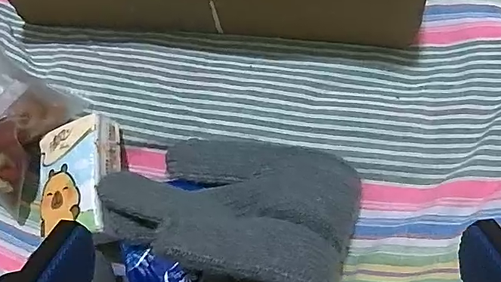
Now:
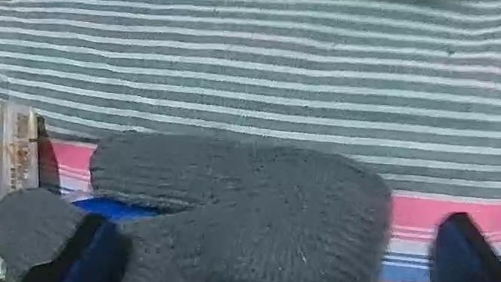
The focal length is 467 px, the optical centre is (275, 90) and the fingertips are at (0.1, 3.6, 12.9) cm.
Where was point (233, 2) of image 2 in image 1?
[263, 62]
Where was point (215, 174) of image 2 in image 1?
[256, 162]
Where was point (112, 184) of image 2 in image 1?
[184, 170]
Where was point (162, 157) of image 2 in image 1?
[219, 153]
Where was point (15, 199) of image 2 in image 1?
[115, 177]
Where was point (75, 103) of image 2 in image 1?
[150, 120]
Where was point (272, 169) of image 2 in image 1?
[291, 160]
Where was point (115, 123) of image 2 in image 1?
[180, 134]
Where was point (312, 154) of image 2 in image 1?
[315, 153]
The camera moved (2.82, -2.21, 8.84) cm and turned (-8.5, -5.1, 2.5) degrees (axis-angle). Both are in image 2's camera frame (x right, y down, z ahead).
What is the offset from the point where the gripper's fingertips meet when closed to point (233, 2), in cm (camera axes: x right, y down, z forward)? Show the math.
Same point in image 1: (263, 62)
Lens distortion: small
Without the rotation = (263, 62) rotated by (8.5, 5.1, -2.5) degrees = (302, -9)
Parallax in x = 302 - 233 = 69 px
Pixels from centre = 302 - 275 = 27 px
Depth = (focal length · move right - pixels from centre · move ahead) / parallax = (467 · 2.82 - 27 · 8.84) / 69 = (1316.94 - 238.68) / 69 = 1078.26 / 69 = 15.6 cm
Right of the camera = (x - centre x) · depth / focal length = (233 - 275) · 15.6 / 467 = -1.4 cm
Down from the camera = (y - centre y) · depth / focal length = (2 - 90) · 15.6 / 467 = -2.9 cm
Offset = (right, down, depth) - fingertips = (-1.4, -2.9, 15.6) - (0.1, 3.6, 12.9) = (-1.5, -6.5, 2.7) cm
Between the fingers? no
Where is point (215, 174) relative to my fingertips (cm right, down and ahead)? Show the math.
Same point in image 1: (256, 162)
Lens distortion: small
Without the rotation = (256, 162) rotated by (8.5, 5.1, -2.5) degrees = (299, 92)
Parallax in x = 299 - 215 = 84 px
Pixels from centre = 299 - 275 = 24 px
Depth = (focal length · move right - pixels from centre · move ahead) / parallax = (467 · 2.82 - 24 · 8.84) / 84 = (1316.94 - 212.16) / 84 = 1104.78 / 84 = 13.2 cm
Right of the camera = (x - centre x) · depth / focal length = (215 - 275) · 13.2 / 467 = -1.7 cm
Down from the camera = (y - centre y) · depth / focal length = (174 - 90) · 13.2 / 467 = 2.4 cm
Offset = (right, down, depth) - fingertips = (-1.7, 2.4, 13.2) - (0.1, 3.6, 12.9) = (-1.8, -1.2, 0.3) cm
Between the fingers? maybe
